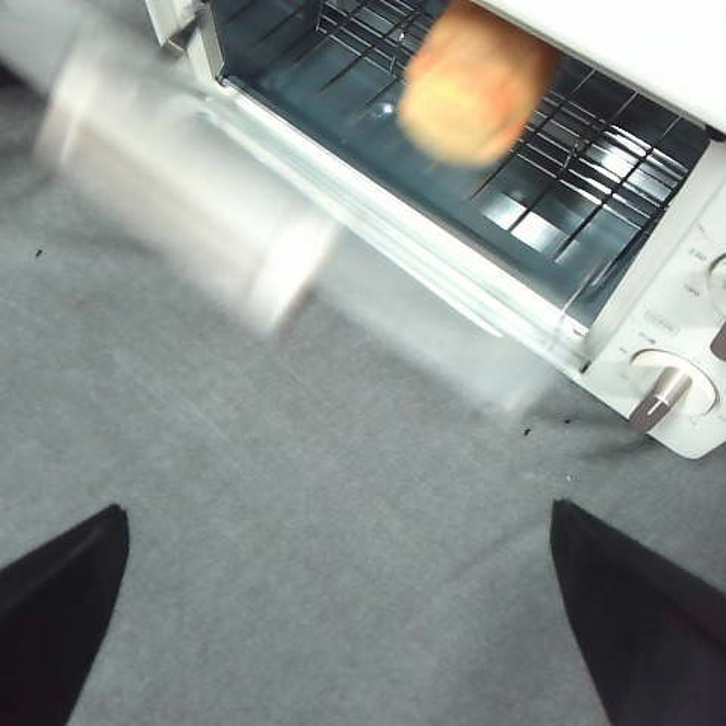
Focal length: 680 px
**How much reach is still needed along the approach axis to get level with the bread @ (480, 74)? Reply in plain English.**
Along where the gripper points, the separation between its tips and the bread @ (480, 74) is 18.1 cm.

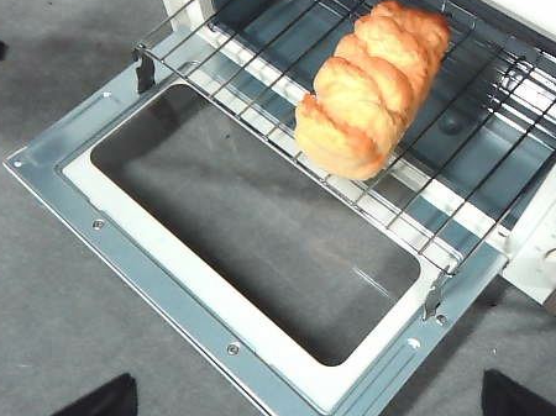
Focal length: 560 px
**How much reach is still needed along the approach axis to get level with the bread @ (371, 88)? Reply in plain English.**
Along where the gripper points, the separation between its tips and the bread @ (371, 88) is 20.4 cm.

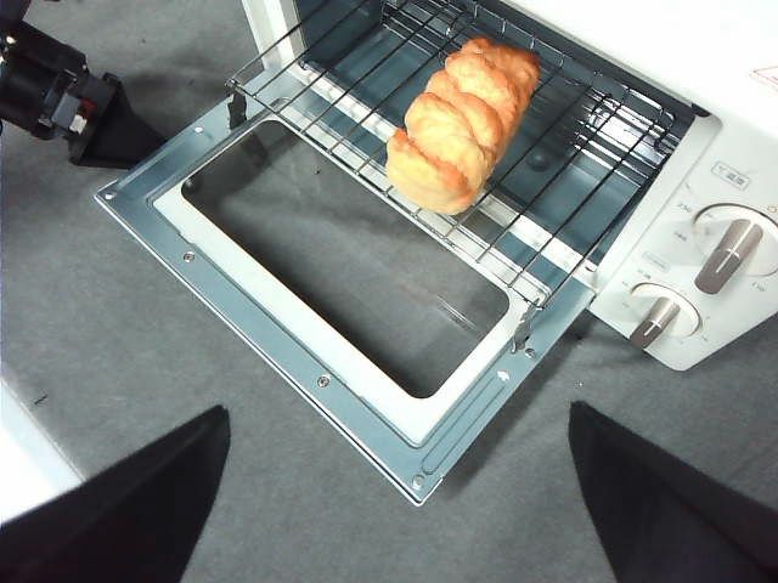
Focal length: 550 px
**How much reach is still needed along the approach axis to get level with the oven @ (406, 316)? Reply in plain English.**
Along where the gripper points, the separation between its tips and the oven @ (406, 316) is 24.2 cm.

